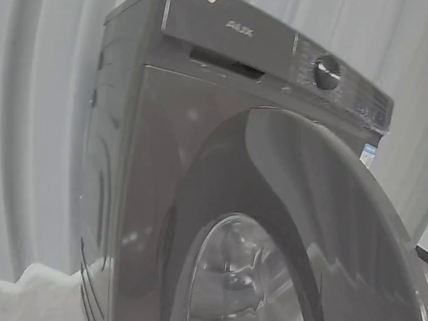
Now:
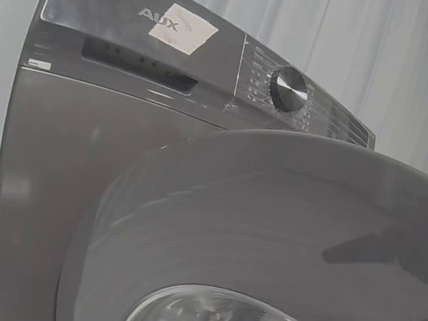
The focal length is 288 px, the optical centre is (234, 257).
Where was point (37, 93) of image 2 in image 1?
[158, 85]
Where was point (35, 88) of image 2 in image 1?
[156, 81]
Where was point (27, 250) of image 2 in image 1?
[147, 195]
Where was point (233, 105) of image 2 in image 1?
[288, 88]
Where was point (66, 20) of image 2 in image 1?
[179, 33]
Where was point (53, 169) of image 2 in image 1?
[168, 138]
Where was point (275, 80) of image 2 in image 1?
[317, 66]
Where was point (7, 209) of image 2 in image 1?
[136, 167]
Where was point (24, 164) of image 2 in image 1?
[149, 136]
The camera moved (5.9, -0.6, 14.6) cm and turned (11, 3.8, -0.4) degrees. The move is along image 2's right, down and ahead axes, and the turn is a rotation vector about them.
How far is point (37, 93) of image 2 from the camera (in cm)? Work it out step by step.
Match in image 1: (158, 85)
Lens distortion: too large to triangulate
Depth by eye ≈ 20.2 cm
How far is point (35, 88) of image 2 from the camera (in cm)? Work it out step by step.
Match in image 1: (156, 81)
Lens distortion: too large to triangulate
Depth by eye ≈ 19.8 cm
